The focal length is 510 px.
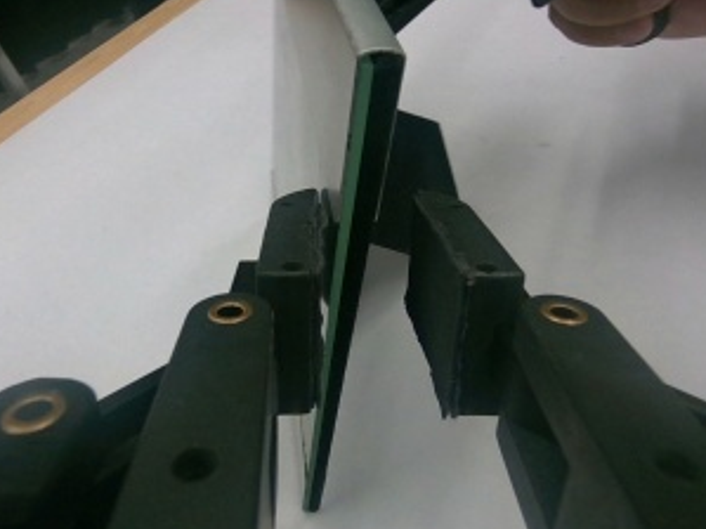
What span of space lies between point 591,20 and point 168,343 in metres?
0.220

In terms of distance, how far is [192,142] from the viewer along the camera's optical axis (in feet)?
1.119

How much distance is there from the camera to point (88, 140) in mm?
361

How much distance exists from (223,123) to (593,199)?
23.9 centimetres

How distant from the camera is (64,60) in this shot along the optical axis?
5.703 ft

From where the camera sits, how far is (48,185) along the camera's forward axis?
0.329m

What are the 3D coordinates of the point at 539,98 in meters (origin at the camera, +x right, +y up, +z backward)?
(0.116, 0.104, -0.322)

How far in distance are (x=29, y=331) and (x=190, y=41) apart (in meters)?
0.319

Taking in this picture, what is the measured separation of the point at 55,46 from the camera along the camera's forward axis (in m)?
1.714

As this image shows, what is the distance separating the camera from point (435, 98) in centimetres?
33.9

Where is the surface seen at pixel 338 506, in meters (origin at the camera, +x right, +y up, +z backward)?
(-0.005, -0.082, -0.175)

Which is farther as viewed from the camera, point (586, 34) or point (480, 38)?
point (480, 38)

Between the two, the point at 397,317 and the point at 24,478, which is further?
the point at 397,317

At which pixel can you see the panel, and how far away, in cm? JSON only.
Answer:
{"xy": [369, 116], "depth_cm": 7.5}

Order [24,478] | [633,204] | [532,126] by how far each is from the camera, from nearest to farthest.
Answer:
[24,478] → [633,204] → [532,126]

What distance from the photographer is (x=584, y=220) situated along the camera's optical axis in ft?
0.812

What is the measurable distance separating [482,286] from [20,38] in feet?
6.530

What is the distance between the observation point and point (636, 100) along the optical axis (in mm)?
307
